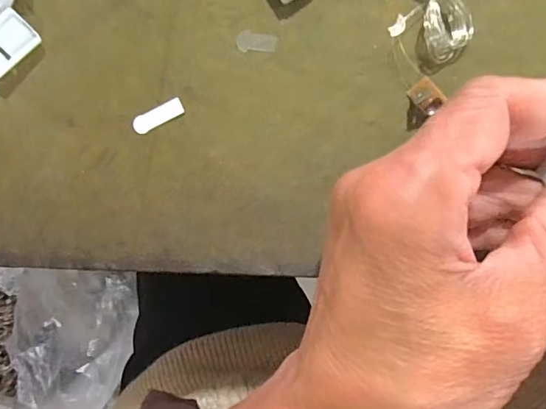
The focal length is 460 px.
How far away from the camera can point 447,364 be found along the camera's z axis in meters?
0.12

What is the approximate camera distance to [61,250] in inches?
7.86

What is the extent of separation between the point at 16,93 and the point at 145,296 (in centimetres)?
31.0

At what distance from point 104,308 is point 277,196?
23.92 inches

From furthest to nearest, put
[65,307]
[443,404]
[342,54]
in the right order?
[65,307] → [342,54] → [443,404]

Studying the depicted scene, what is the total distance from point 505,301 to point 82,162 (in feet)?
0.56

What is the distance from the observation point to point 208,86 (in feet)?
0.65

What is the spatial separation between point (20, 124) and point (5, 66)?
0.03 metres

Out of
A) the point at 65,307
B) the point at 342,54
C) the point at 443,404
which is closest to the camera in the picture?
the point at 443,404

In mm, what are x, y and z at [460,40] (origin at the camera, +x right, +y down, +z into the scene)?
(77, -68, 192)

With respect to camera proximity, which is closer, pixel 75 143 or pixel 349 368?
pixel 349 368

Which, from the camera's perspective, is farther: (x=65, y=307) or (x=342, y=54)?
(x=65, y=307)

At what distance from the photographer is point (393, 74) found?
0.19 m

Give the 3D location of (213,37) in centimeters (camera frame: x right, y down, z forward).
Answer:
(-2.6, -7.3, 20.0)

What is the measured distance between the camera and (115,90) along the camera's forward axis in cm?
20.1

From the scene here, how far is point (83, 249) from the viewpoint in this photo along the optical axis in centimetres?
20.0

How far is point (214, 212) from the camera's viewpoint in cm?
19.8

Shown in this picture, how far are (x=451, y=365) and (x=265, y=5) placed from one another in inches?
6.24

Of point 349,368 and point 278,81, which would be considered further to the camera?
point 278,81

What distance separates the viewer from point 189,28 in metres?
0.20

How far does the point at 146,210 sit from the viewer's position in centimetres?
20.0

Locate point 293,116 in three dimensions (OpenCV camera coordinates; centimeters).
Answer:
(0.9, -3.8, 19.7)

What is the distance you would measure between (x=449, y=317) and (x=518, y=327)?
1.7cm
